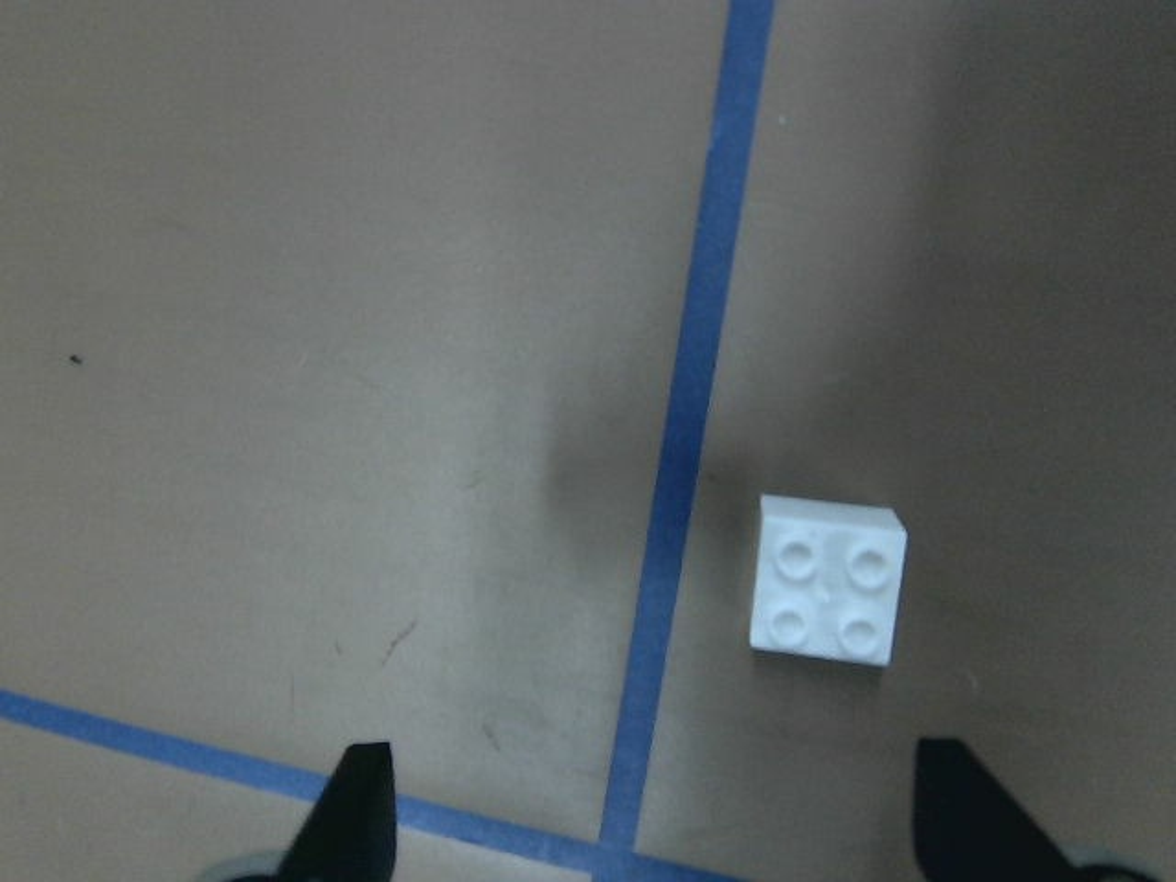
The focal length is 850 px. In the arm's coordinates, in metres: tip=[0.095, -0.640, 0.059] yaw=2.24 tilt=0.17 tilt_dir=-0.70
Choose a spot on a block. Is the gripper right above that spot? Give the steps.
Block: pixel (827, 579)
Spot straight below the gripper: (683, 627)
Offset right in the image: about 0.035 m
Offset up in the image: about 0.020 m
Image right, in the arm's axes = (cos(yaw), sin(yaw)) = (cos(2.24), sin(2.24)) = (-0.620, 0.784)
Image up, in the arm's axes = (-sin(yaw), cos(yaw)) = (-0.784, -0.620)
Move = offset right * image right + offset up * image up = 0.035 * (-0.620, 0.784) + 0.020 * (-0.784, -0.620) = (-0.037, 0.015) m
Goal = tip + move = (0.095, -0.640) + (-0.037, 0.015) = (0.058, -0.625) m
Distance to move = sqrt((-0.037)^2 + 0.015^2) = 0.040 m
Lined up (within 0.02 m)? 0.040 >= 0.02, so no
